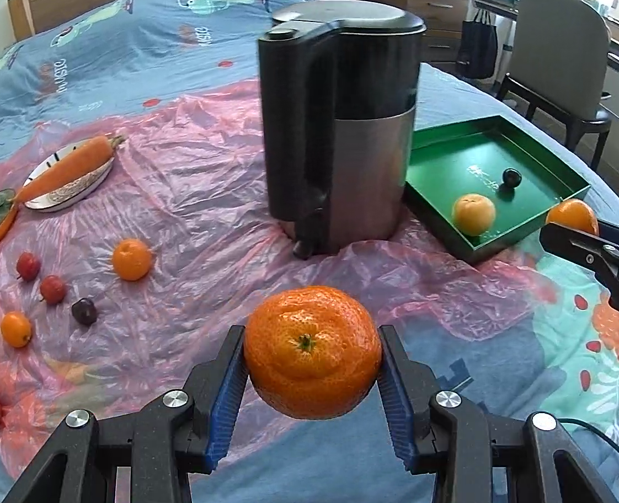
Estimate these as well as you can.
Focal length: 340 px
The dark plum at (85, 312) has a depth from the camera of 0.290 m.
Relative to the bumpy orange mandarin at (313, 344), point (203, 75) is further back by 0.639 m.
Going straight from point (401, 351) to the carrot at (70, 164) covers 0.553 m.
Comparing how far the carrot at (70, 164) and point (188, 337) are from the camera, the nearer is point (188, 337).
